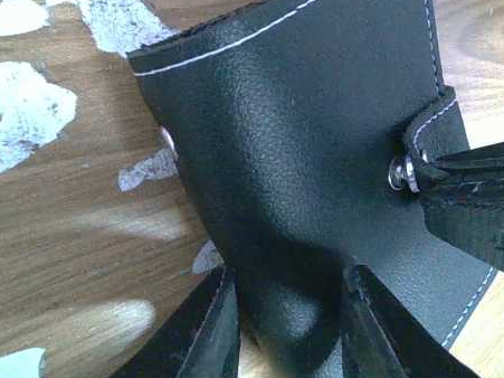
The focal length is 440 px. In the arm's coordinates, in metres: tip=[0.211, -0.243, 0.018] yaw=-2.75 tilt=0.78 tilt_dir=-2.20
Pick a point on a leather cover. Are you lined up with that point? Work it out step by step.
Leather cover: at (285, 98)
Going straight down, the gripper lands at: (289, 293)
Offset right in the picture ≈ -0.010 m
Offset up in the picture ≈ 0.042 m
Picture right, in the arm's axes = (cos(yaw), sin(yaw)) = (cos(-2.75), sin(-2.75)) = (-0.924, -0.382)
Picture up, in the arm's axes = (-sin(yaw), cos(yaw)) = (0.382, -0.924)
Move = offset right × picture right + offset up × picture up = -0.010 × (-0.924, -0.382) + 0.042 × (0.382, -0.924) = (0.025, -0.035) m
Target = tip + move = (0.211, -0.243) + (0.025, -0.035) = (0.236, -0.278) m
Distance to move = √(0.025² + (-0.035)²) = 0.043 m
Lined up (within 0.02 m)? 0.043 ≥ 0.02, so no
